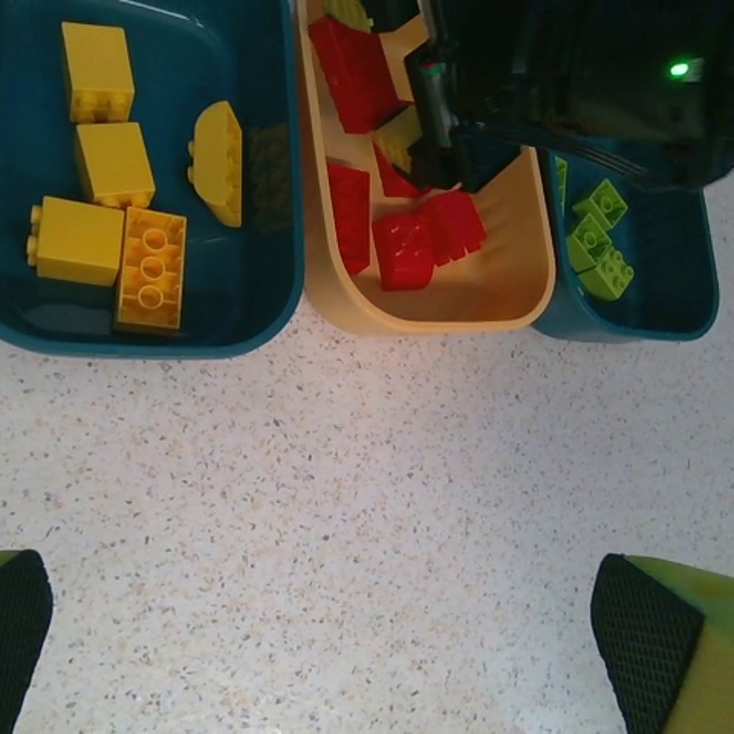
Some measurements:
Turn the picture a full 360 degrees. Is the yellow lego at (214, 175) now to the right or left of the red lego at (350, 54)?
left
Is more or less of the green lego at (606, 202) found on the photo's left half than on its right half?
less
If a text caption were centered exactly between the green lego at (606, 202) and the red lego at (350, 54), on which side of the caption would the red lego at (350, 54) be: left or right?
left
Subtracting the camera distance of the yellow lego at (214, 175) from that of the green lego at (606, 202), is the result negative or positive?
positive
